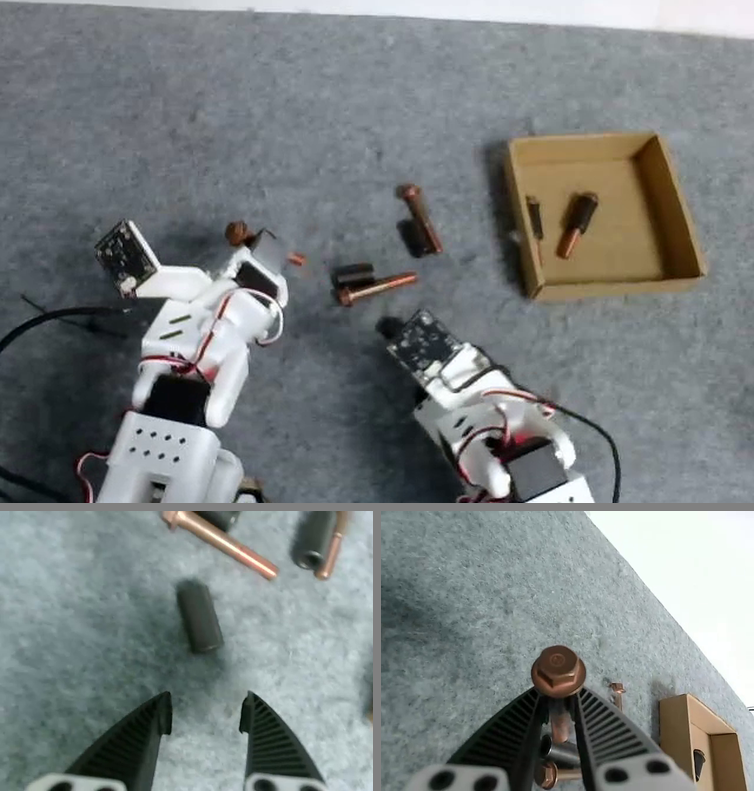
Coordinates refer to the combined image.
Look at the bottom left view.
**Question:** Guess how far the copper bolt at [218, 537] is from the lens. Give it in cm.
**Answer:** The copper bolt at [218, 537] appears at a camera distance of 14.6 cm.

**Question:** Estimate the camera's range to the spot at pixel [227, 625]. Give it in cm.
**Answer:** The camera sees the spot at pixel [227, 625] at a depth of 14.8 cm.

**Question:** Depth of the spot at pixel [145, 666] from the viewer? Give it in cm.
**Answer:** Judging by eye, the spot at pixel [145, 666] is 13.4 cm from the camera.

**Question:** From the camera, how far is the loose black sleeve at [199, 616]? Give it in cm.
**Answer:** In this image, the depth of the loose black sleeve at [199, 616] is roughly 13.5 cm.

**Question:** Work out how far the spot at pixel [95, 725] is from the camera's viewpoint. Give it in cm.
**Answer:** In camera coordinates, the spot at pixel [95, 725] has a depth of 12.5 cm.

